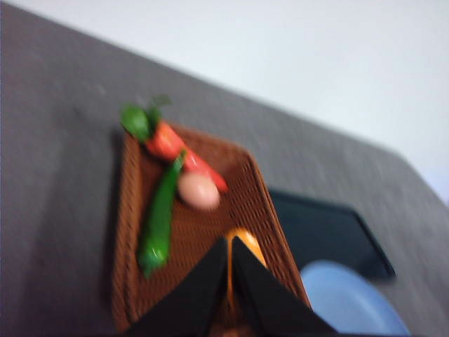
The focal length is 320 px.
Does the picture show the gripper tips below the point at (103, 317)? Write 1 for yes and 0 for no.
0
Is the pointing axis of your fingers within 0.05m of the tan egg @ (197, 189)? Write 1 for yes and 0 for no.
0
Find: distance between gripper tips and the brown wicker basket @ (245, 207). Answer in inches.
12.5
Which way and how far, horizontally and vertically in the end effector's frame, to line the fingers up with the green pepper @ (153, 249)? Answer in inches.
2.9 left / 4.3 down
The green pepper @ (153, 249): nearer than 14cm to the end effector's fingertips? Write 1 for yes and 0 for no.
0
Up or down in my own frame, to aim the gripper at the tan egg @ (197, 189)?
down
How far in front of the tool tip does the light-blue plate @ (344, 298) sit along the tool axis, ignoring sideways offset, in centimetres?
25.8
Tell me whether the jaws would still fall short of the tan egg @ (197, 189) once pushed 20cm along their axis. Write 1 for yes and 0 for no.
1
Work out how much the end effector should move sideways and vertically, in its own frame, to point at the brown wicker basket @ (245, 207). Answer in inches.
0.8 right / 5.2 down
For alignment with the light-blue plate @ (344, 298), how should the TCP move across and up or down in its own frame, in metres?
0.162 right / 0.262 down
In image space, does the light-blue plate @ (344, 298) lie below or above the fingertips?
below
